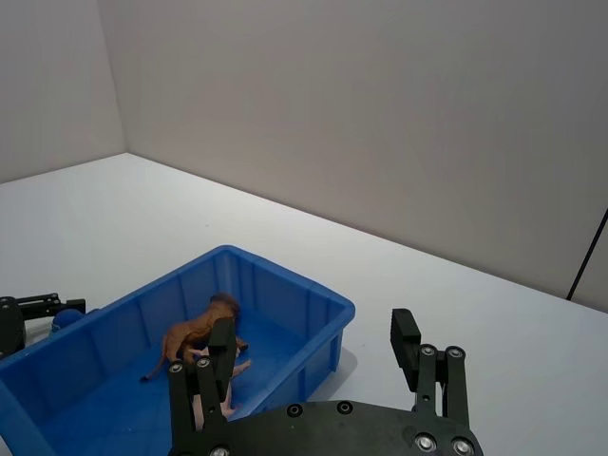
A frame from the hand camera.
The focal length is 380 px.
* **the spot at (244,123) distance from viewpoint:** 67.3 cm
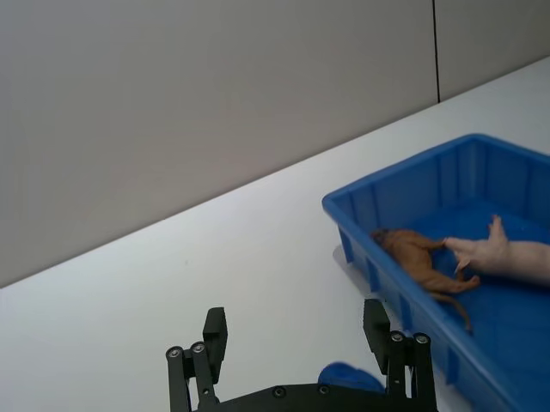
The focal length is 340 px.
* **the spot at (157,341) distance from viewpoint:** 31.6 cm
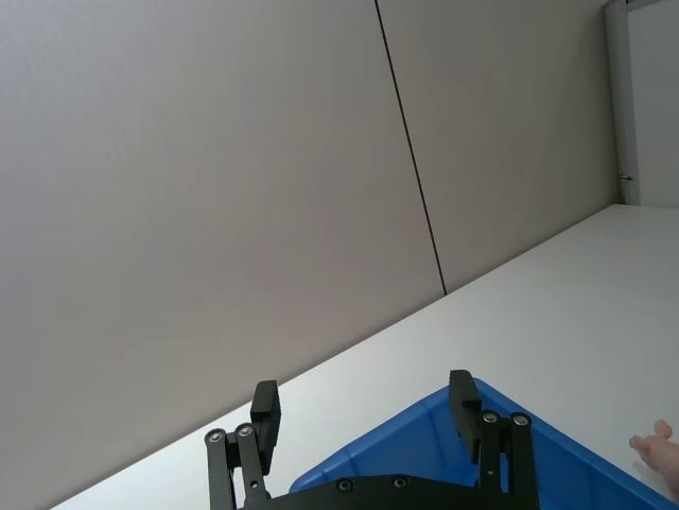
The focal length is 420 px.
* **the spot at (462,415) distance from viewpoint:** 16.3 cm
